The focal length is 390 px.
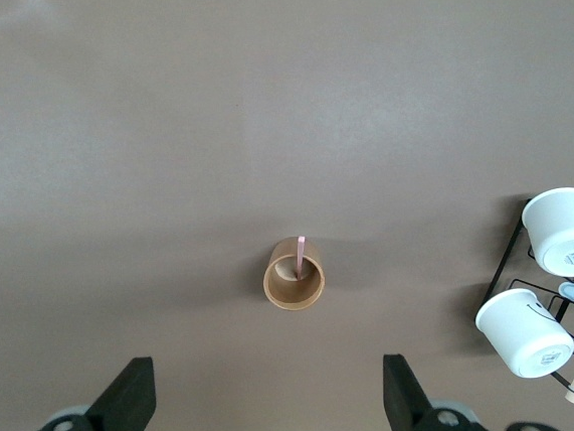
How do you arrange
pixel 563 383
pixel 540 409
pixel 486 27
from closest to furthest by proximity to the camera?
pixel 563 383 → pixel 486 27 → pixel 540 409

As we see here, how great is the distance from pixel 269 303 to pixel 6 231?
46.2 centimetres

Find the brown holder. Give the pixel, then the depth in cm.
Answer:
(294, 282), 64.1 cm

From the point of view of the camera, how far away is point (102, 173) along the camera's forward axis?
644 mm

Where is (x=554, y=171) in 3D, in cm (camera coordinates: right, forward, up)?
(43.0, 61.1, 7.0)

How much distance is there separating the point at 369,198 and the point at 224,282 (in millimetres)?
279

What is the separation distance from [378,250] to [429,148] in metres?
0.183

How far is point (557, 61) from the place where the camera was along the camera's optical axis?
588 mm

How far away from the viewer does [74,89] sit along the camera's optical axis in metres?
0.626

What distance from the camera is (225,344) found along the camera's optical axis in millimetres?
676

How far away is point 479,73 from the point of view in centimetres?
59.5

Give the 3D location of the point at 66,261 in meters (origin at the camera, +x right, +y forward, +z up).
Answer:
(-0.375, 0.666, -0.078)

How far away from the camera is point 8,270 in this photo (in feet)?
2.204

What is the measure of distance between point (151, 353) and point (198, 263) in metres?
0.187

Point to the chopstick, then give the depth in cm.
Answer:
(301, 254), 52.1 cm

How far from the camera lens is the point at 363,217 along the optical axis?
637mm

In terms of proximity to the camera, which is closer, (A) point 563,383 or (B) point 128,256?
(A) point 563,383

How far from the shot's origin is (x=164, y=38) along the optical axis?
60.9cm
